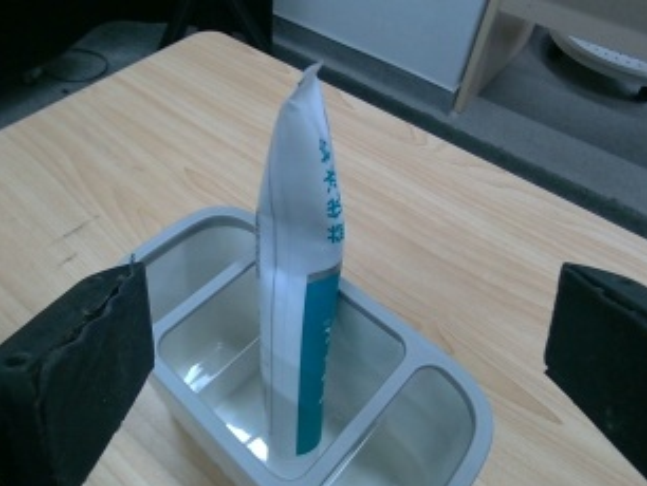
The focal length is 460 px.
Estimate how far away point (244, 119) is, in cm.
42.7
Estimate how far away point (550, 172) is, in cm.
129.9
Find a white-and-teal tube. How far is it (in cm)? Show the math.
Location: (305, 263)
Endpoints: (259, 269), (339, 269)
Size in pixels = 339 - 259 = 80 px
Real size ~ 3.1 cm
Distance = focal length * real size / size in pixels = 460 * 3.1 / 80 = 17.8 cm
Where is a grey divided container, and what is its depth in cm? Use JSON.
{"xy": [434, 421], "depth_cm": 18.1}
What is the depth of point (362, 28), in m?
1.468
